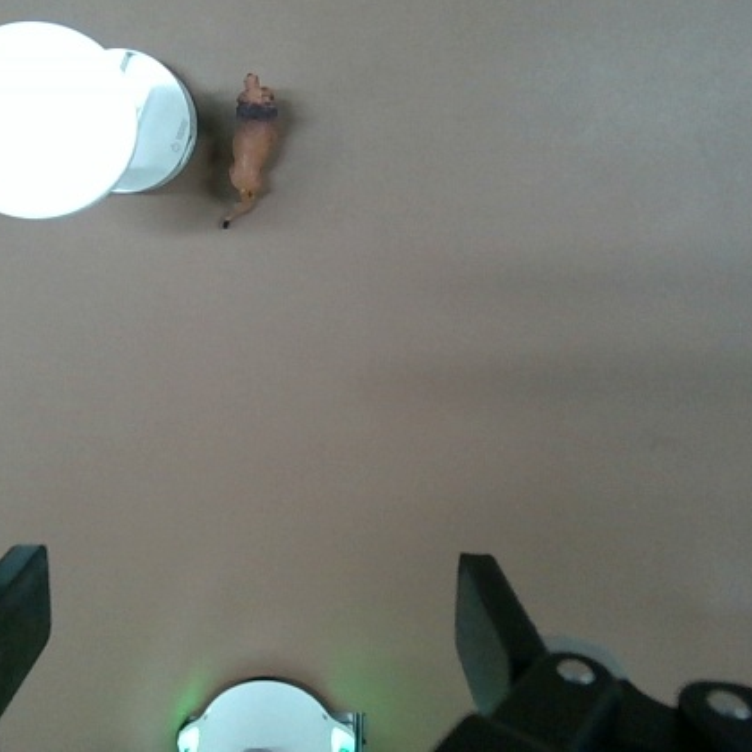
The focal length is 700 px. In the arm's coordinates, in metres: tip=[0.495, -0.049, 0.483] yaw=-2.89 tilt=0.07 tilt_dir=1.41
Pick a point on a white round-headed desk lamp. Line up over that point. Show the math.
White round-headed desk lamp: at (24, 120)
Going straight down, the gripper lands at: (301, 316)
Error right in the image ≈ -0.152 m
Error up in the image ≈ 0.148 m
Image right, in the arm's axes = (cos(yaw), sin(yaw)) = (cos(-2.89), sin(-2.89)) = (-0.969, -0.249)
Image up, in the arm's axes = (-sin(yaw), cos(yaw)) = (0.249, -0.969)
Move = error right × image right + error up × image up = -0.152 × (-0.969, -0.249) + 0.148 × (0.249, -0.969) = (0.184, -0.106) m
Target = tip + move = (0.495, -0.049) + (0.184, -0.106) = (0.679, -0.155) m
Length of the move = √(0.184² + (-0.106)²) = 0.212 m
Already lined up (within 0.02 m)? 0.212 ≥ 0.02, so no
